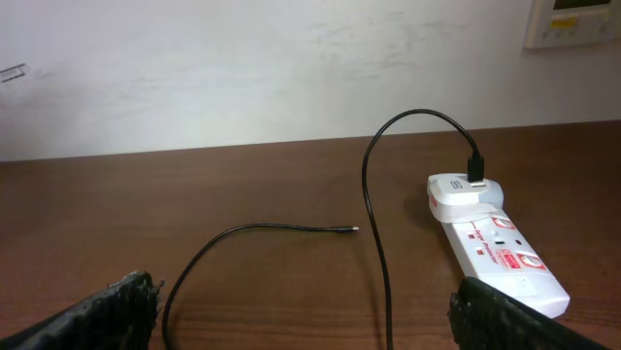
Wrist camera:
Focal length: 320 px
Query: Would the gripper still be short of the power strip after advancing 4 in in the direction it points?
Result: Yes.
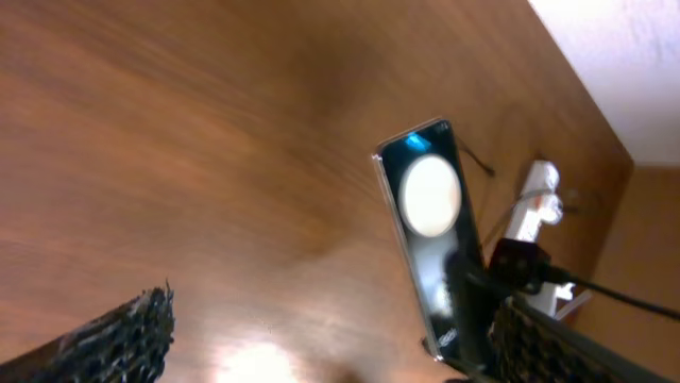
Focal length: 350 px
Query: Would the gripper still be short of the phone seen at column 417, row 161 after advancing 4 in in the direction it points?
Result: Yes.
